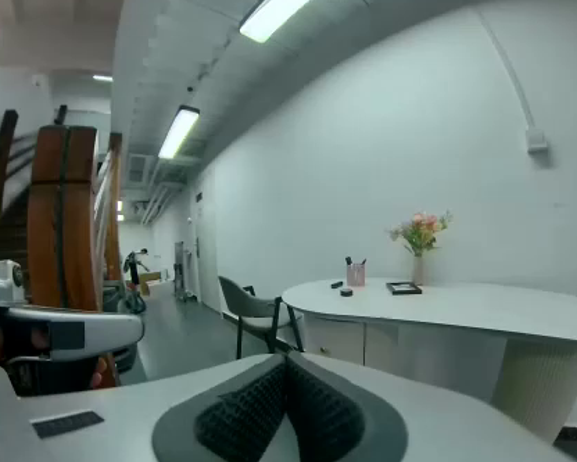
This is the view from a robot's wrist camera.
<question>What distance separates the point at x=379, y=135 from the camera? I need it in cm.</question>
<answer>Roughly 115 centimetres</answer>
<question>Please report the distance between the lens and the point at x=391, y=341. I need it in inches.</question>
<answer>Roughly 26 inches</answer>
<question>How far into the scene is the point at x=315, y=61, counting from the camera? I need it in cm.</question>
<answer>Roughly 153 centimetres</answer>
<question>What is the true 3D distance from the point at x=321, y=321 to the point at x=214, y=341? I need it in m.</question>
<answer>Roughly 1.92 metres</answer>
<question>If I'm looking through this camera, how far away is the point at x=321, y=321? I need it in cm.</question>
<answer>Roughly 74 centimetres</answer>
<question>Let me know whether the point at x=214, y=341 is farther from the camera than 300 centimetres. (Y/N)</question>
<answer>N</answer>
